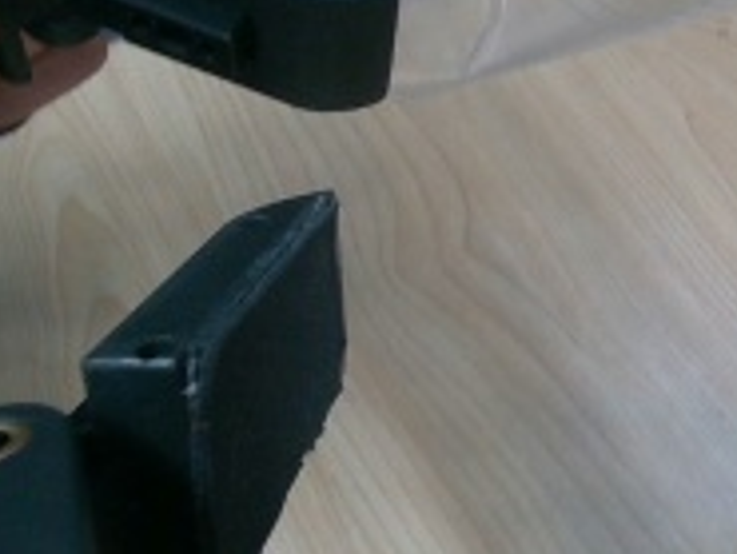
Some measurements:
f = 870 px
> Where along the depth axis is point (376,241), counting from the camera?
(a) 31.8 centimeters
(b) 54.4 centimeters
a
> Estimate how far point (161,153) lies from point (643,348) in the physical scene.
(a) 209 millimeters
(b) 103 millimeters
a
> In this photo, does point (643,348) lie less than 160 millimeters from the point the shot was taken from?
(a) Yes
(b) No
b
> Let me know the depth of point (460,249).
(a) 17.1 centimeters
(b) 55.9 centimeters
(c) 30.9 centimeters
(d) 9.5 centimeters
c
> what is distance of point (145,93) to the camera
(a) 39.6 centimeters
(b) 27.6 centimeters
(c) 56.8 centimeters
a
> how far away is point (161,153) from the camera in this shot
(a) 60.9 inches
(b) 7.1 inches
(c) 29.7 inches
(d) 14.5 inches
d
